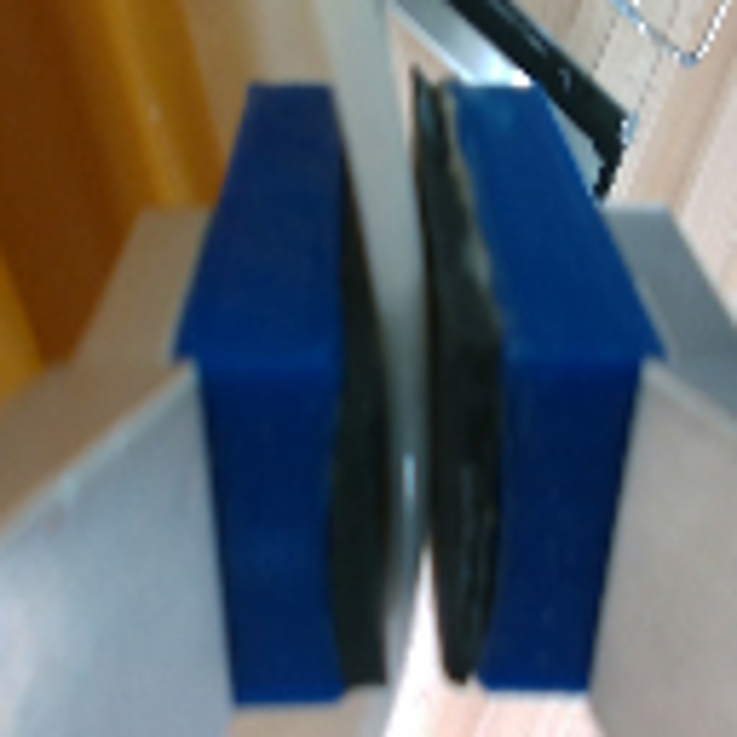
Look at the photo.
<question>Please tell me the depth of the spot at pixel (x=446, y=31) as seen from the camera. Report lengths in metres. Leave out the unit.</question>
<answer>0.332</answer>
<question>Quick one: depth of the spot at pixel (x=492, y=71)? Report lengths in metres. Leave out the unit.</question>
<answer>0.336</answer>
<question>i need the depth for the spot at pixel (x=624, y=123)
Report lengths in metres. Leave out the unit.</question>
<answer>0.340</answer>
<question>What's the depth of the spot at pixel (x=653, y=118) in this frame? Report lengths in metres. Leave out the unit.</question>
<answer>0.376</answer>
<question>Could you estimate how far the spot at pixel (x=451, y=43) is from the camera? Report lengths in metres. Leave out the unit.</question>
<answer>0.334</answer>
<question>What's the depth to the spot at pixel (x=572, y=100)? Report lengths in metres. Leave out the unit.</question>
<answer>0.338</answer>
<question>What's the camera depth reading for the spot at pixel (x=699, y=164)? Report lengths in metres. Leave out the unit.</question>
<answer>0.388</answer>
